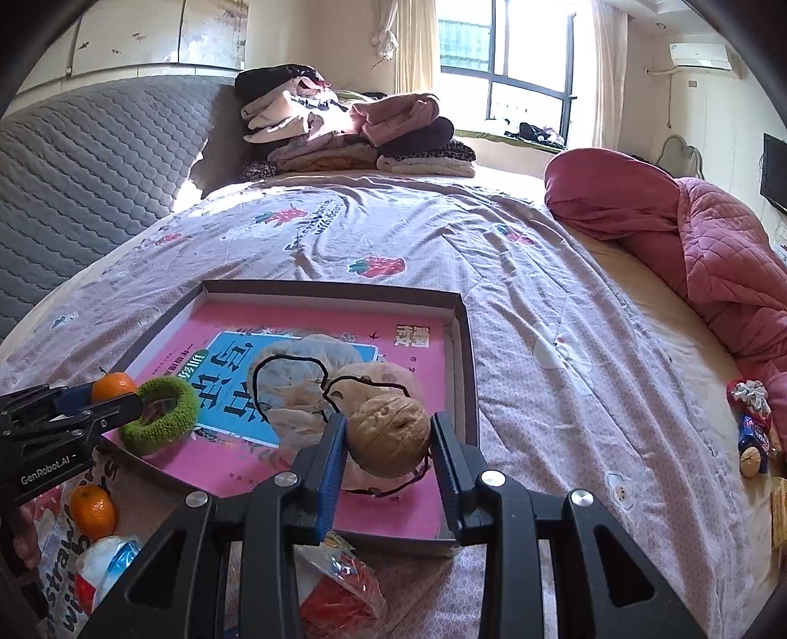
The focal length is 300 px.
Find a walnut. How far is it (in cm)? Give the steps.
Position in the image: (389, 426)
Edges: (388, 392), (388, 478)
Apparent size = 478 − 392 = 86 px
Actual size ≈ 3.3 cm
Depth = focal length × actual size ÷ apparent size = 300 × 3.3 ÷ 86 = 11.5 cm
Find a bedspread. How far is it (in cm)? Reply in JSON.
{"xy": [583, 400], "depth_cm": 21.0}
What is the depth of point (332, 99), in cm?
108.1
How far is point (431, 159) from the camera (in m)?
0.986
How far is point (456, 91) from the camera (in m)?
2.291
